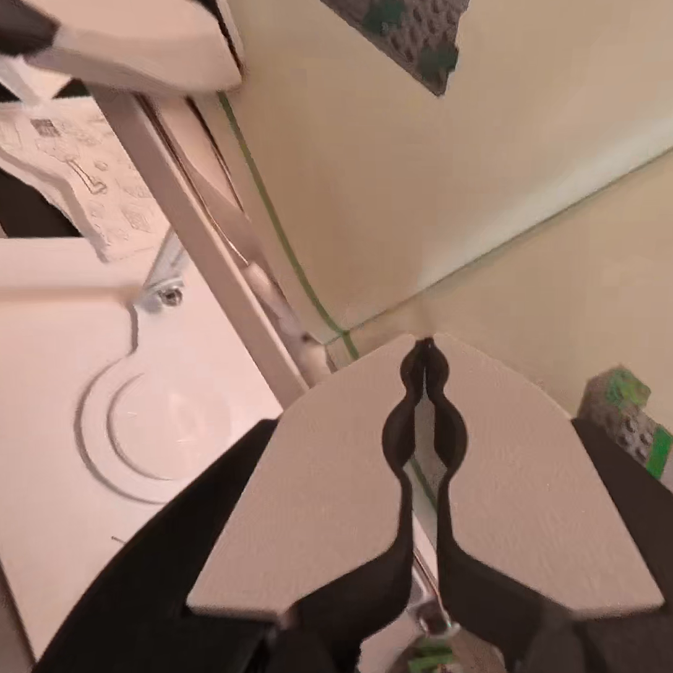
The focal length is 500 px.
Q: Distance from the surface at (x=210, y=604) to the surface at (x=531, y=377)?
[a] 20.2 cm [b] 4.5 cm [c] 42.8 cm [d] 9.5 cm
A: d
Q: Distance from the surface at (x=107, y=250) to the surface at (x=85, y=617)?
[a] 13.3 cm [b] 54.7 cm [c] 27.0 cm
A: c
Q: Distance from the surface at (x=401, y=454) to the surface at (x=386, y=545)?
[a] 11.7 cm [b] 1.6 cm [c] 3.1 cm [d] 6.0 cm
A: c
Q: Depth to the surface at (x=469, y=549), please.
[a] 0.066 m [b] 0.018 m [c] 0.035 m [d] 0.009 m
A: a
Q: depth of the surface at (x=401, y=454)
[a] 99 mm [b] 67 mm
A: a
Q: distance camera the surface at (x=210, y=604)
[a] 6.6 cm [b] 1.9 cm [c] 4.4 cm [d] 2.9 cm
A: a
